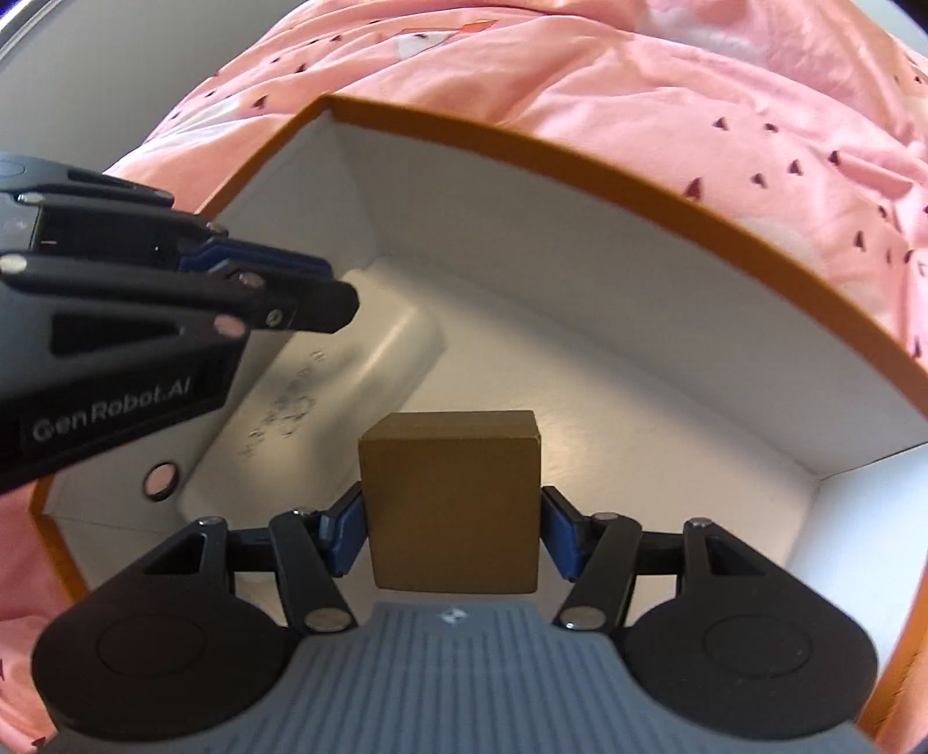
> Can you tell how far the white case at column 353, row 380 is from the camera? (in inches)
Depth: 8.1 inches.
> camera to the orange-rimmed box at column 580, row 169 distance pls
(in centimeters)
Roughly 12.4 centimeters.
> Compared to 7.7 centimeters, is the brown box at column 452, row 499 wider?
No.
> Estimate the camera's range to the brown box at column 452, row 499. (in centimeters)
Estimated at 12.0 centimeters.
